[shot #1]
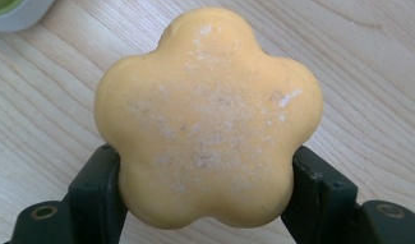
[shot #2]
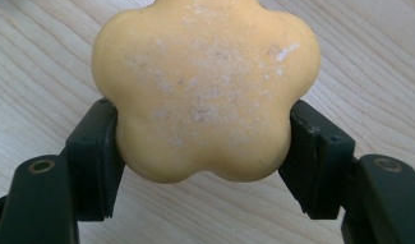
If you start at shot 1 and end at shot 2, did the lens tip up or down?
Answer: down
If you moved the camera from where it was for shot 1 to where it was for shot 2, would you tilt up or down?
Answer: down
